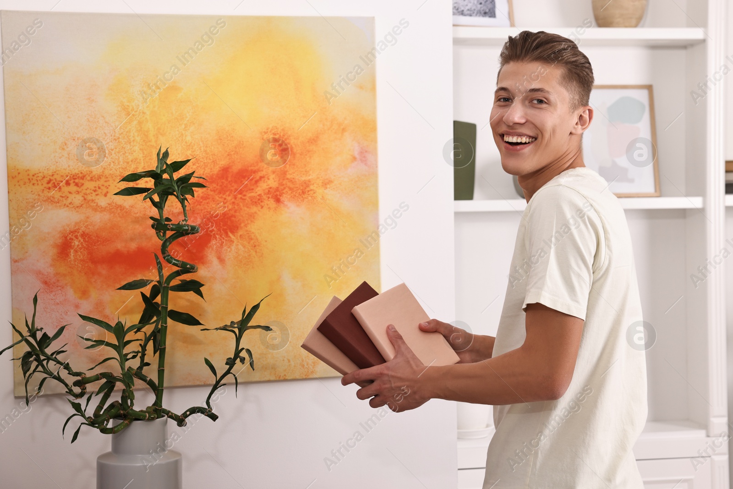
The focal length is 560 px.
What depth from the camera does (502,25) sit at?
1934mm

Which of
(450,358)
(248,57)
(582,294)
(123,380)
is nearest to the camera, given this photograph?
(582,294)

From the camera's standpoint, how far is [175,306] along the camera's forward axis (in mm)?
1615

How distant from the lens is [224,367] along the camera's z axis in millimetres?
1631

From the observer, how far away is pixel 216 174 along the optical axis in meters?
1.62

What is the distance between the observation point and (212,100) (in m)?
1.62

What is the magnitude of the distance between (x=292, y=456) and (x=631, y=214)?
1.49 metres

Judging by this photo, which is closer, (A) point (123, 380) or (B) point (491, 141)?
(A) point (123, 380)

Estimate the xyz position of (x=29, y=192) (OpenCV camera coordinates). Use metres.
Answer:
(-0.93, -0.14, 1.55)

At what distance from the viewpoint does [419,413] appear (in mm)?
1735

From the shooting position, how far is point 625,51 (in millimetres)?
2070

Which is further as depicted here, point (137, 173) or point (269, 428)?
point (269, 428)

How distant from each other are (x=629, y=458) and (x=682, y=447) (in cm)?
127

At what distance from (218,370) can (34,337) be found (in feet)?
1.61

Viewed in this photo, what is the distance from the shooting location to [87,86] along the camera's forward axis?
61.7 inches

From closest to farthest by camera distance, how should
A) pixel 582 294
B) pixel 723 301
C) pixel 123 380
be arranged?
pixel 582 294 < pixel 123 380 < pixel 723 301

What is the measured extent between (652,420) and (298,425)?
4.43ft

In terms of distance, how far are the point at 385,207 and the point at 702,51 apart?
1271 mm

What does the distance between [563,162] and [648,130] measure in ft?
4.15

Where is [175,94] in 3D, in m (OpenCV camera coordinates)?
(-0.55, -0.43, 1.60)

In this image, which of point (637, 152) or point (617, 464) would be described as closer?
point (617, 464)

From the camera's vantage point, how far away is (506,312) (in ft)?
3.22

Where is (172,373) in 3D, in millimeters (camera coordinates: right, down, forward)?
(-557, 372, 1616)
